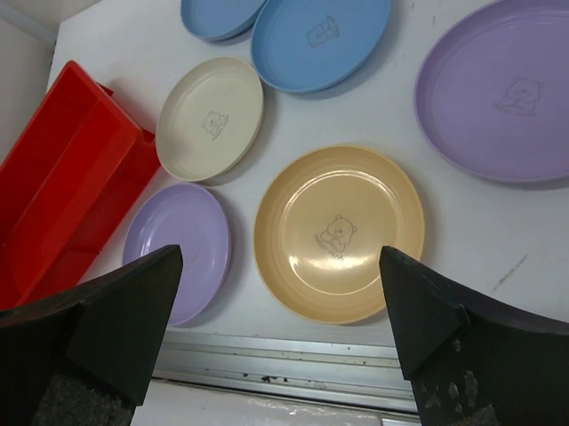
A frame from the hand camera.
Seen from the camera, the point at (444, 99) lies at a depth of 38 centimetres.
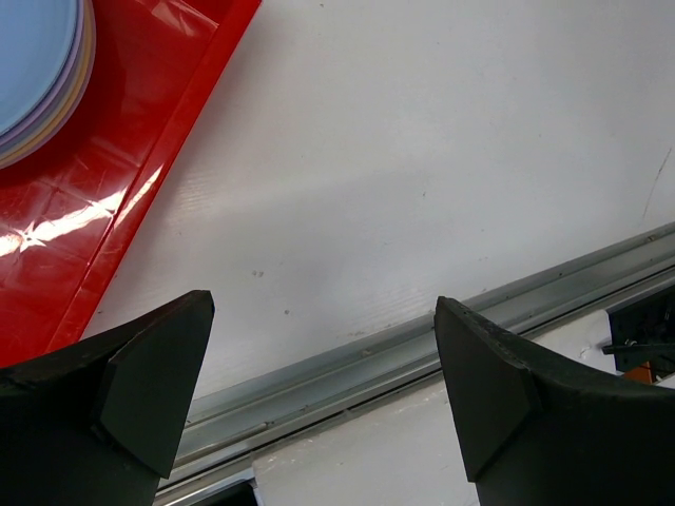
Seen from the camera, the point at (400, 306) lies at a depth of 38 centimetres.
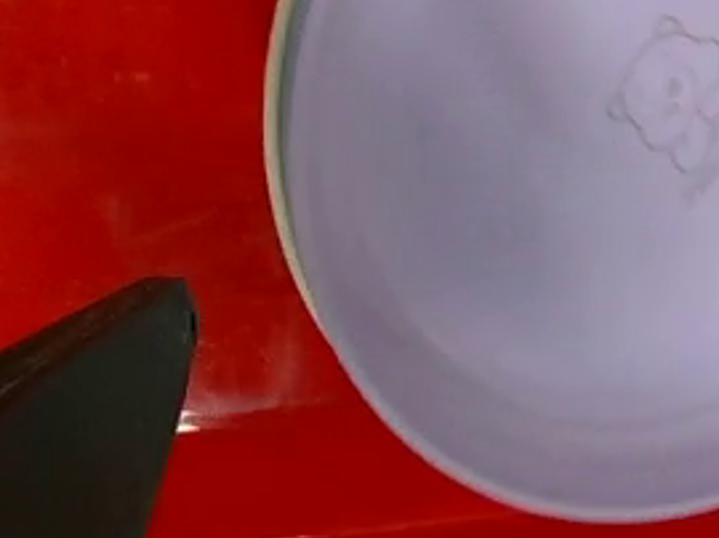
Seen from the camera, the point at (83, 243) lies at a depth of 28 centimetres.
